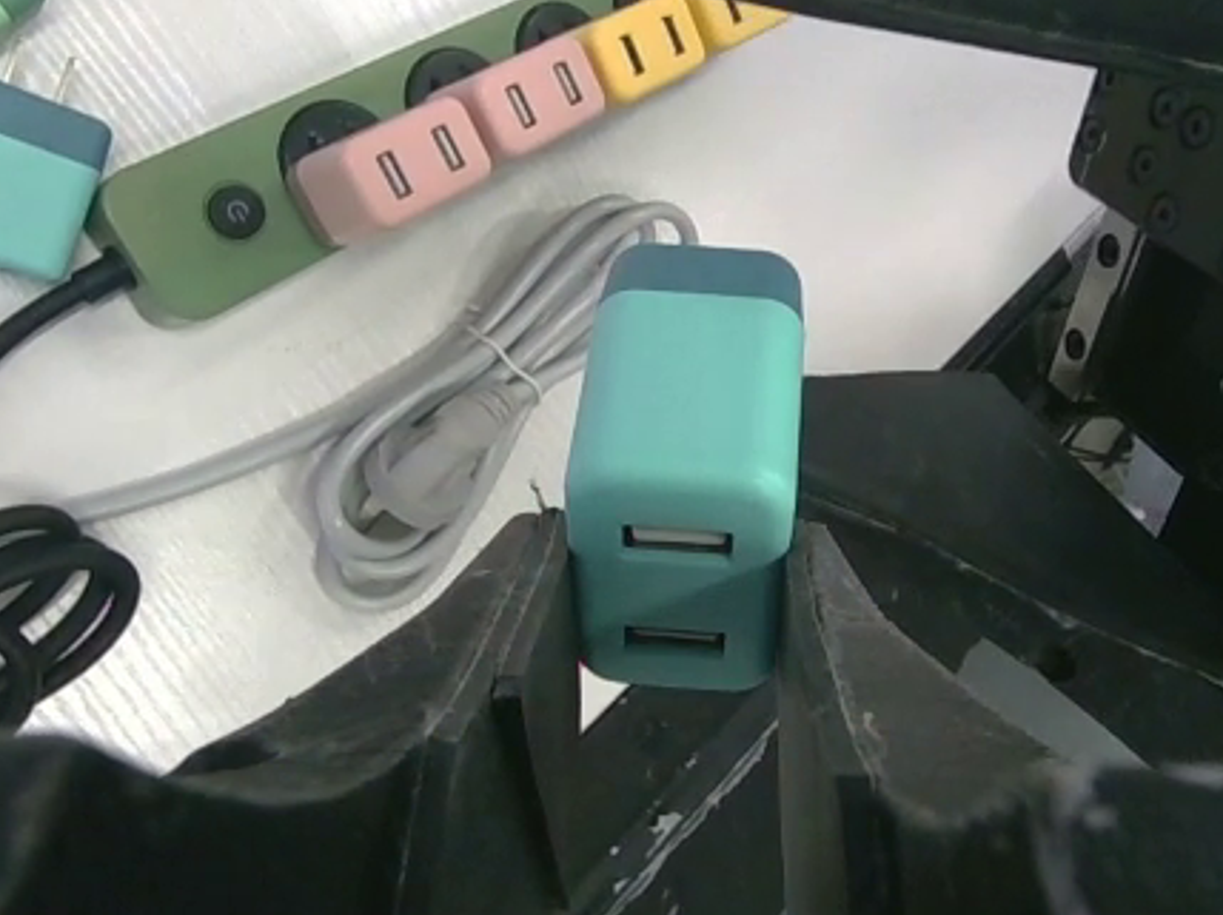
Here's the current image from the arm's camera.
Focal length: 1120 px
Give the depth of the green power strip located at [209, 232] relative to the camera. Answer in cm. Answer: 31.0 centimetres
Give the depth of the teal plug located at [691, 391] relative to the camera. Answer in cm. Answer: 12.8 centimetres
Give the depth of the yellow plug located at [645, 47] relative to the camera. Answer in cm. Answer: 34.4 centimetres
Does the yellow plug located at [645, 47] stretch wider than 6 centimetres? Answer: no
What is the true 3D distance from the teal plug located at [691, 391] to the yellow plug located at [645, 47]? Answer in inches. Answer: 9.6 inches
